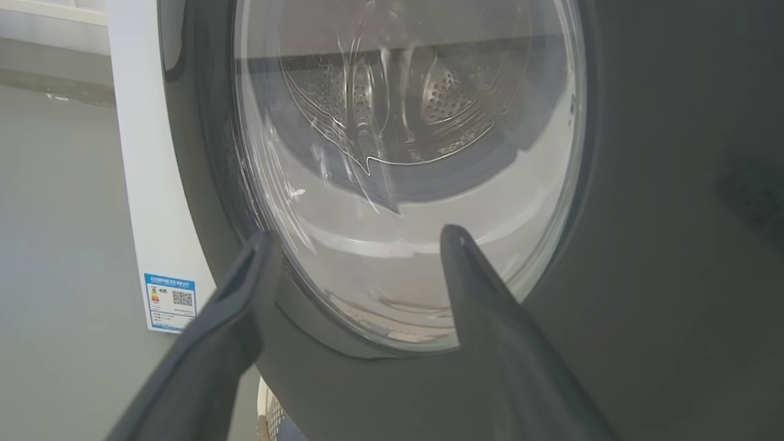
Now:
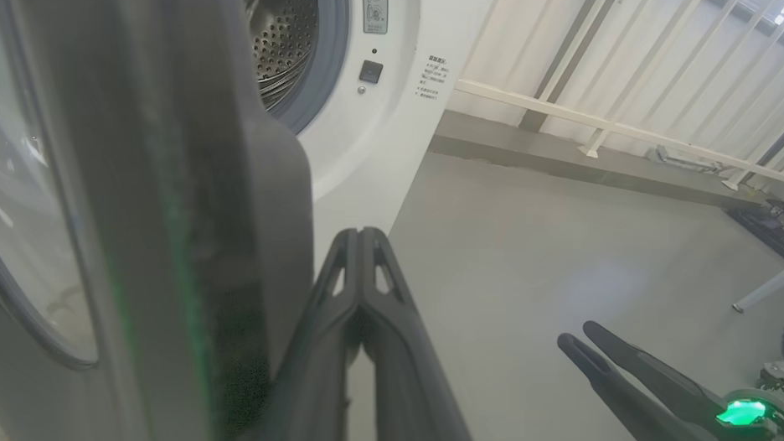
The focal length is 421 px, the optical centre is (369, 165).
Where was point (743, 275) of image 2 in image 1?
out of view
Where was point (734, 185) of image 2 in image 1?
out of view
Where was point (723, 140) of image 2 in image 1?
out of view
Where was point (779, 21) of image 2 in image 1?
out of view
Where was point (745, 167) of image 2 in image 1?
out of view
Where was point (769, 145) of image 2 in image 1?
out of view
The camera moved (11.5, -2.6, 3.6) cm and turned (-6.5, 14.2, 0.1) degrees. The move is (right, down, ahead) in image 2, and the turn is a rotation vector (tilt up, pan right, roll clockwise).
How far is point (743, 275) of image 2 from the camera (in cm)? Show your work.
Same point in image 1: out of view, so can't triangulate
Depth by eye: about 132.2 cm
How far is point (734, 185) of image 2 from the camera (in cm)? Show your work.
Same point in image 1: out of view, so can't triangulate
Depth by eye: about 178.9 cm
